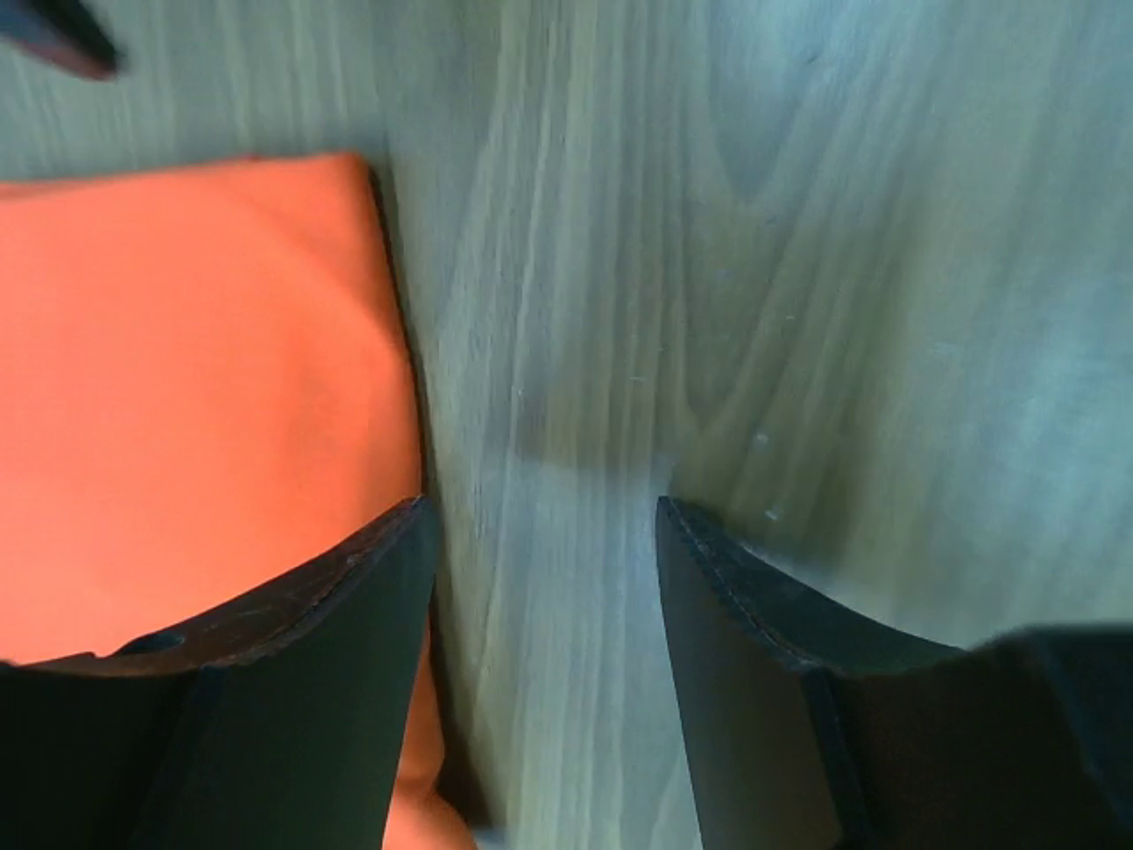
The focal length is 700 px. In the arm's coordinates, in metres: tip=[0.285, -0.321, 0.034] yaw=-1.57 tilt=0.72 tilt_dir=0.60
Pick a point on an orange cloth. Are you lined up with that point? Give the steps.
Orange cloth: pixel (209, 420)
Going straight down, the gripper lands at: (568, 491)
Gap right in the picture ≈ -0.089 m
Gap up in the picture ≈ 0.012 m
Picture right, in the arm's axes = (cos(yaw), sin(yaw)) = (cos(-1.57), sin(-1.57)) = (0.001, -1.000)
Picture up, in the arm's axes = (-sin(yaw), cos(yaw)) = (1.000, 0.001)
Move = gap right × picture right + gap up × picture up = -0.089 × (0.001, -1.000) + 0.012 × (1.000, 0.001) = (0.012, 0.089) m
Target = tip + move = (0.285, -0.321) + (0.012, 0.089) = (0.297, -0.232) m
Length of the move = √(0.012² + 0.089²) = 0.090 m
Lined up (within 0.02 m)? 0.090 ≥ 0.02, so no
